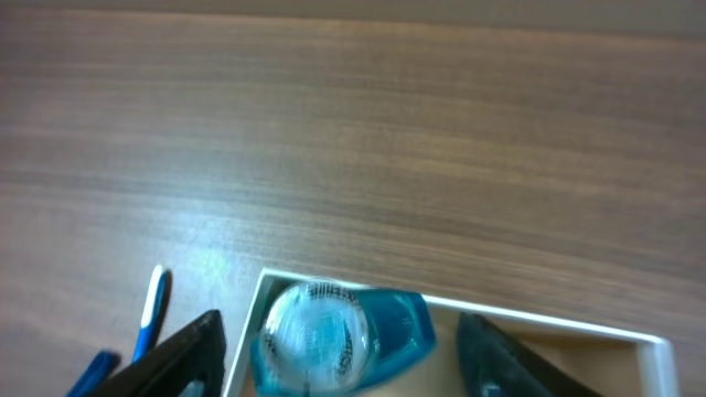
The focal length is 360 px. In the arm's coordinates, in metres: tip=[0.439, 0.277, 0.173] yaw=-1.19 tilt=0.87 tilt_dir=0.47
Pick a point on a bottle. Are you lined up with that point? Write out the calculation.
Bottle: at (343, 335)
Spot straight below the gripper: (351, 330)
Gap right in the image ≈ -0.003 m
Gap up in the image ≈ -0.001 m
Image right, in the arm's axes = (cos(yaw), sin(yaw)) = (cos(-1.19), sin(-1.19)) = (0.372, -0.928)
Image up, in the arm's axes = (-sin(yaw), cos(yaw)) = (0.928, 0.372)
Move = gap right * image right + gap up * image up = -0.003 * (0.372, -0.928) + (-0.001) * (0.928, 0.372) = (-0.002, 0.002) m
Goal = tip + move = (0.439, 0.277) + (-0.002, 0.002) = (0.437, 0.279) m
Distance to move = sqrt((-0.002)^2 + 0.002^2) = 0.003 m
Lined up (within 0.02 m)? 0.003 < 0.02, so yes
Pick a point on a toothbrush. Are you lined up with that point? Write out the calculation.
Toothbrush: at (156, 309)
Spot straight below the gripper: (351, 330)
Gap right in the image ≈ -0.178 m
Gap up in the image ≈ 0.031 m
Image right, in the arm's axes = (cos(yaw), sin(yaw)) = (cos(-1.19), sin(-1.19)) = (0.372, -0.928)
Image up, in the arm's axes = (-sin(yaw), cos(yaw)) = (0.928, 0.372)
Move = gap right * image right + gap up * image up = -0.178 * (0.372, -0.928) + 0.031 * (0.928, 0.372) = (-0.037, 0.177) m
Goal = tip + move = (0.439, 0.277) + (-0.037, 0.177) = (0.402, 0.454) m
Distance to move = sqrt((-0.037)^2 + 0.177^2) = 0.181 m
Lined up (within 0.02 m)? 0.181 >= 0.02, so no
